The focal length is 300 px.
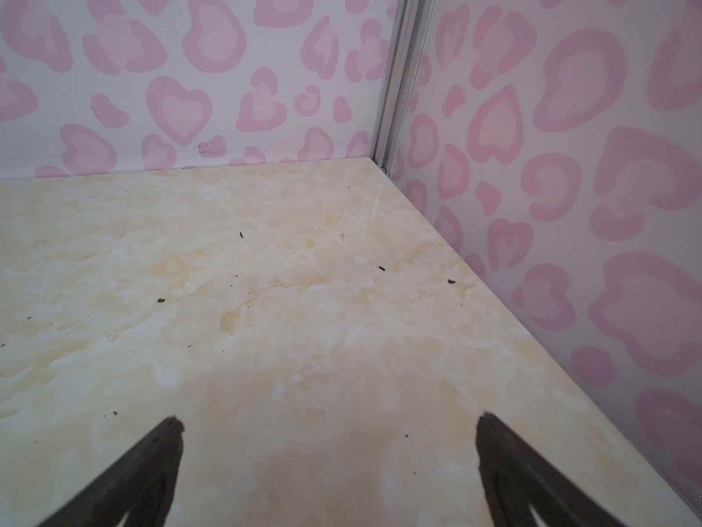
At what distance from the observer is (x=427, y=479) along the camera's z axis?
173mm

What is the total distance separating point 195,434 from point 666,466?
35.2 cm

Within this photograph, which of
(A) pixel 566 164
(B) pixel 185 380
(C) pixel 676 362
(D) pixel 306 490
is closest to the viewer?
(D) pixel 306 490

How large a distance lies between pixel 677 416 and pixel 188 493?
1.118ft

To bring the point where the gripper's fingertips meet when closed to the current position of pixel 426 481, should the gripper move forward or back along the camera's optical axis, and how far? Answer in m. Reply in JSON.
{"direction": "forward", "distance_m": 0.078}

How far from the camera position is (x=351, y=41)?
0.393 meters

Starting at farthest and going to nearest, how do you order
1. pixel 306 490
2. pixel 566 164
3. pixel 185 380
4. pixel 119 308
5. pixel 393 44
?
pixel 393 44, pixel 566 164, pixel 119 308, pixel 185 380, pixel 306 490

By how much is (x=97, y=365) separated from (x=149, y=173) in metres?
0.248

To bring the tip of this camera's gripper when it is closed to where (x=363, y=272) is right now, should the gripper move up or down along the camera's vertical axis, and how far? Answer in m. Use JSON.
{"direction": "up", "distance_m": 0.042}

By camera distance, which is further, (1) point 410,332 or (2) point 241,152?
(2) point 241,152

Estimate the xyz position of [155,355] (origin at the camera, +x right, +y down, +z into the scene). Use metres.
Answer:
(-0.135, 0.059, 0.193)

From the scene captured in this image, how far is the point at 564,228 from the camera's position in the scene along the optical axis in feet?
0.956

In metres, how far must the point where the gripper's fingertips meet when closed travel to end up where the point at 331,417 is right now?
0.102

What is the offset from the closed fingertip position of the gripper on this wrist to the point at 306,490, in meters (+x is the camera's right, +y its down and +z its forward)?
(-0.016, 0.064, 0.064)

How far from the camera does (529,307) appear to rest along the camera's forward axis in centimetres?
33.3

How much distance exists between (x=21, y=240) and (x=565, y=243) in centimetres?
49.7

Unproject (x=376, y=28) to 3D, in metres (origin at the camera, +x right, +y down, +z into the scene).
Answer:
(0.032, -0.292, 0.396)

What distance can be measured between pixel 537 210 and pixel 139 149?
1.551 ft

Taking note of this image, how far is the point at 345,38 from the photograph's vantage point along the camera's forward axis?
1.274ft

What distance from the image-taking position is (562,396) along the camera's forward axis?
228 millimetres

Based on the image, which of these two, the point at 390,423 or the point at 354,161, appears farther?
the point at 354,161

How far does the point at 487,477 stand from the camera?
0.296 ft

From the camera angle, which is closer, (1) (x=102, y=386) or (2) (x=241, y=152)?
(1) (x=102, y=386)

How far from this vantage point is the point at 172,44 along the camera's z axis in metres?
0.317

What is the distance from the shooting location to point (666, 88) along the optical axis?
219mm

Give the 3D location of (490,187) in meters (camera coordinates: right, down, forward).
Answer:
(0.158, -0.082, 0.354)

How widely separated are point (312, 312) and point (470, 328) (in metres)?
0.134
